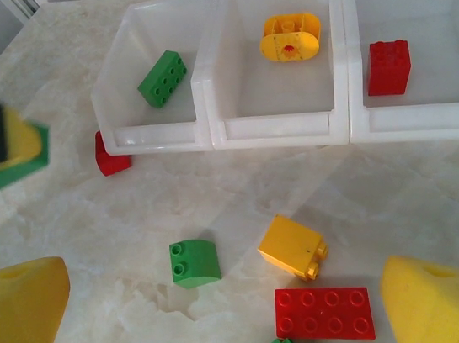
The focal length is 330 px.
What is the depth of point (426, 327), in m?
0.07
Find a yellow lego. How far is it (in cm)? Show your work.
Position in the image: (291, 246)
Edges: (284, 268), (305, 227)
Span in the image = sqrt((305 - 284)**2 + (268 - 227)**2) = 46 px
Actual span ~ 3.4 cm
Depth = focal length * actual span / span in the image = 330 * 3.4 / 46 = 24.4 cm
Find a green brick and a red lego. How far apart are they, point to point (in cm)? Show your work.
Green brick: pixel (158, 86), depth ~ 38.3 cm
Red lego: pixel (308, 313), depth ~ 22.5 cm
Gap across the image ~ 22.8 cm
Depth gap = 38.3 - 22.5 = 15.8 cm
Straight-line distance = sqrt(gap across the image**2 + depth gap**2) = sqrt(22.8**2 + 15.8**2) = 27.7 cm
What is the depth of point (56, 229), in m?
0.35
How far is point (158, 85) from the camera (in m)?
0.38
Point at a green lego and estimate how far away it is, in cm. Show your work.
Position in the image: (194, 256)
Edges: (189, 240), (198, 285)
Span in the image = sqrt((198 - 189)**2 + (285 - 240)**2) = 46 px
Actual span ~ 3.7 cm
Depth = focal length * actual span / span in the image = 330 * 3.7 / 46 = 26.5 cm
